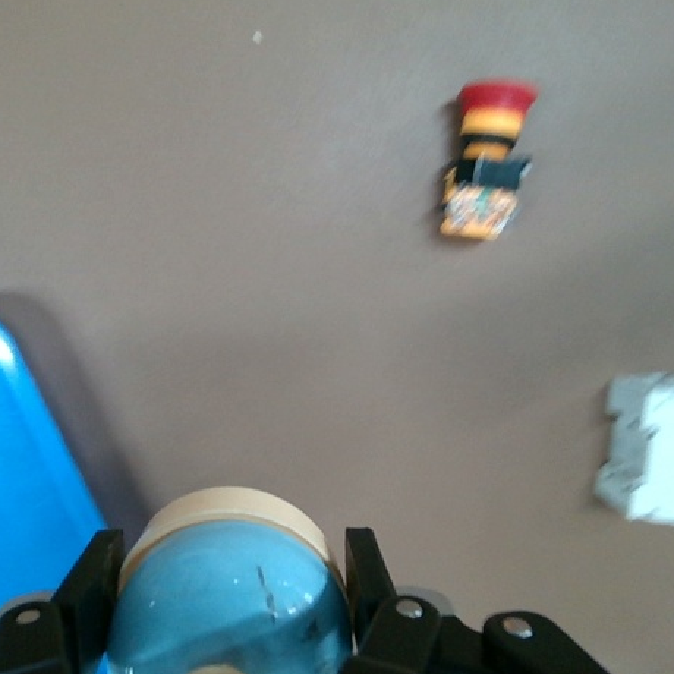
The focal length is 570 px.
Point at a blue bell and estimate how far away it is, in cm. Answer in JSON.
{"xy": [230, 594], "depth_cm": 12.4}
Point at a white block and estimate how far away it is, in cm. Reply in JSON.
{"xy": [665, 449], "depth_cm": 30.9}
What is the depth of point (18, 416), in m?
0.343
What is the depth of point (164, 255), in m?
0.331
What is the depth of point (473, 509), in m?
0.354
